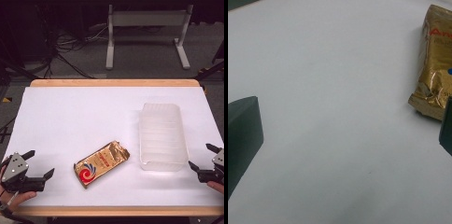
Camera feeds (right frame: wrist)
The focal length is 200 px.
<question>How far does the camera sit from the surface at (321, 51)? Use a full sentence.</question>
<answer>The range from the camera to the surface at (321, 51) is 10.4 in.</answer>
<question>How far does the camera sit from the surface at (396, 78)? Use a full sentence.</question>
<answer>The range from the camera to the surface at (396, 78) is 8.5 in.</answer>
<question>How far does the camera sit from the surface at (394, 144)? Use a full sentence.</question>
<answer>The range from the camera to the surface at (394, 144) is 6.4 in.</answer>
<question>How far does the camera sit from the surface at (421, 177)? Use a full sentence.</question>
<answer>The range from the camera to the surface at (421, 177) is 5.6 in.</answer>
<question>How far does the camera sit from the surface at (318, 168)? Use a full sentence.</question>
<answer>The range from the camera to the surface at (318, 168) is 6.1 in.</answer>
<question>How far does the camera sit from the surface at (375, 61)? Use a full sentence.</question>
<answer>The range from the camera to the surface at (375, 61) is 9.5 in.</answer>
